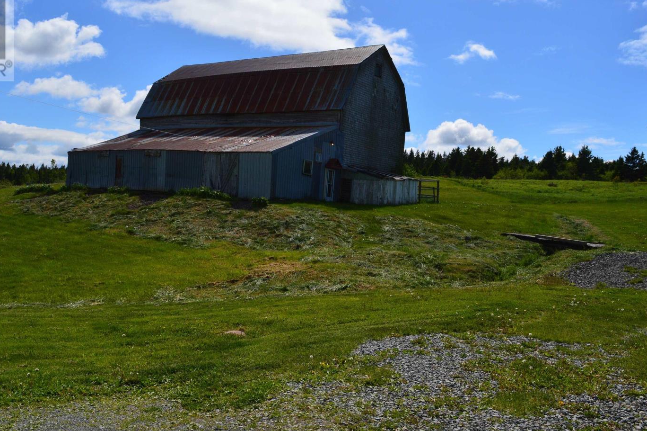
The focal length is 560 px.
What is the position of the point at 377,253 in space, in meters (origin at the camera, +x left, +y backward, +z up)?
(-2.61, -27.29, -1.82)

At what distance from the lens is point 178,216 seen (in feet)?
116

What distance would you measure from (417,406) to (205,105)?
49.1m

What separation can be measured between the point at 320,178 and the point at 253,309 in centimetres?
2706

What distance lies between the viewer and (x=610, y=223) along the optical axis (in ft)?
132

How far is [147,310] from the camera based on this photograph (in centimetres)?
1809

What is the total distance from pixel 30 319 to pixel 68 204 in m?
27.2

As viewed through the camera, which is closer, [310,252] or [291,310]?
[291,310]

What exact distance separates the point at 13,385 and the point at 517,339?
38.1 feet

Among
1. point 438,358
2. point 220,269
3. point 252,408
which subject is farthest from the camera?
point 220,269

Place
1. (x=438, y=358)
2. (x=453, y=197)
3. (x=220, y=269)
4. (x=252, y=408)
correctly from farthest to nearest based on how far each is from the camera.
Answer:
(x=453, y=197) > (x=220, y=269) > (x=438, y=358) > (x=252, y=408)

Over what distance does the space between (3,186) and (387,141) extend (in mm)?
42865

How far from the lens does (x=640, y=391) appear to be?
10932mm

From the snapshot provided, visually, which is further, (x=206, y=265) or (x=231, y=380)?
(x=206, y=265)

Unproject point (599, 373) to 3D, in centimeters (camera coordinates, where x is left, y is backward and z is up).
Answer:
(-579, -1196, -332)

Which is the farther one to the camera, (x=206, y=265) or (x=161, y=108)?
(x=161, y=108)

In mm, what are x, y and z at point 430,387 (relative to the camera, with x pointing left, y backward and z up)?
(-2090, -11047, -3373)

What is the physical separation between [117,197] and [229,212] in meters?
11.9

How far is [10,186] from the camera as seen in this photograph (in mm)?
61486

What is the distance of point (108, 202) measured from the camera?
4105 centimetres

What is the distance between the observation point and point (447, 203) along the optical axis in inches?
1899

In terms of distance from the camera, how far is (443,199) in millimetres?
53083

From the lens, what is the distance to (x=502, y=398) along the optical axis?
413 inches
